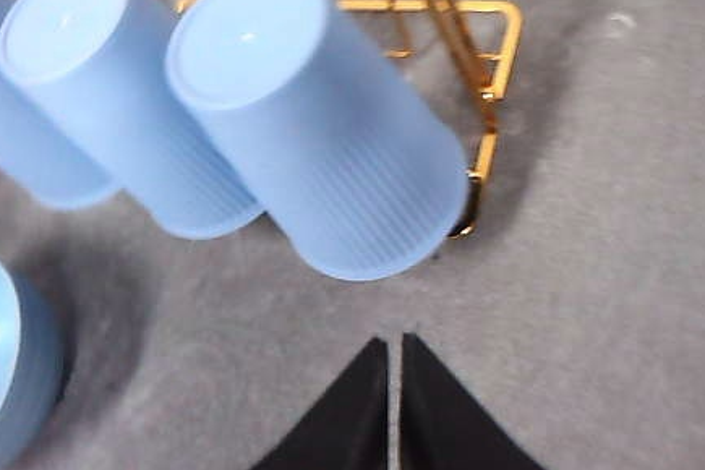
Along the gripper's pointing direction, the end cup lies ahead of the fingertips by eleven centimetres.
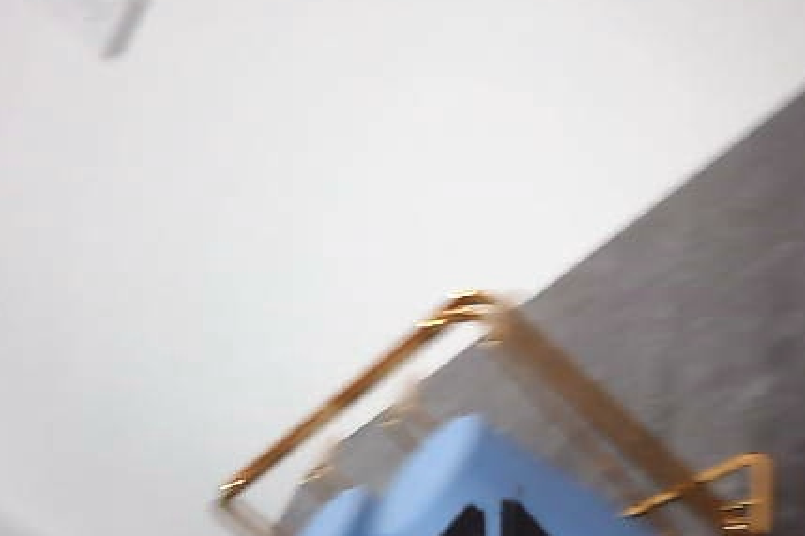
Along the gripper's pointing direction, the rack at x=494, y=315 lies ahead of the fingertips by twenty centimetres.
